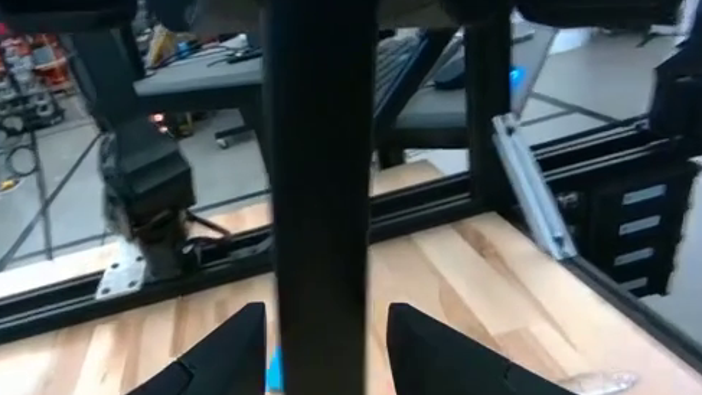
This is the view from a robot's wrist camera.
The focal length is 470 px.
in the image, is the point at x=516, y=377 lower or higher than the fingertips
lower
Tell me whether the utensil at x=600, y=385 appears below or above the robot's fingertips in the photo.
below
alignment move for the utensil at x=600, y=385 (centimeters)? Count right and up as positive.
[19.5, -13.7]
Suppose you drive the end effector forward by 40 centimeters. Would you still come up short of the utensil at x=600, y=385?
no
